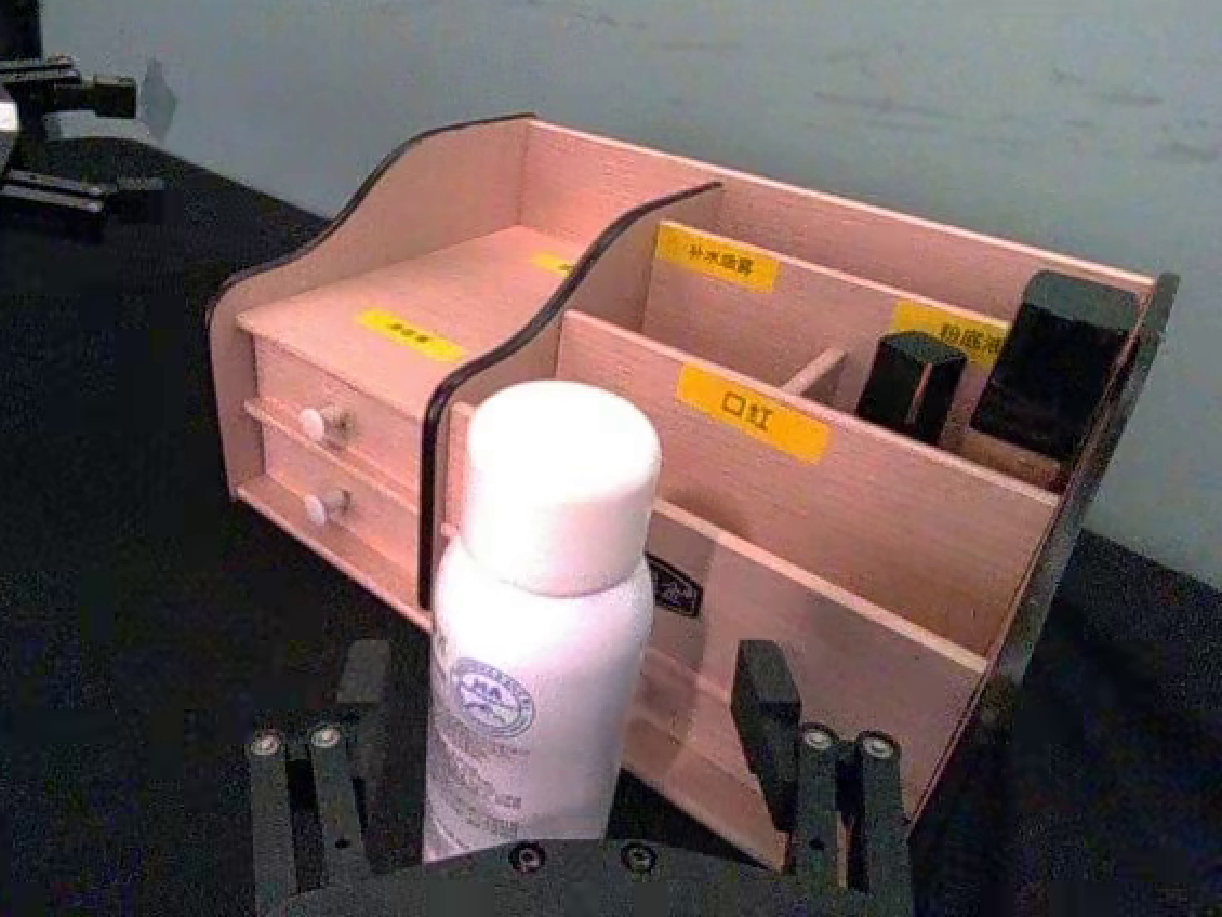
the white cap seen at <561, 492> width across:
3.2 centimetres
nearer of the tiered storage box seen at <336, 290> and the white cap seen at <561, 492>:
the white cap
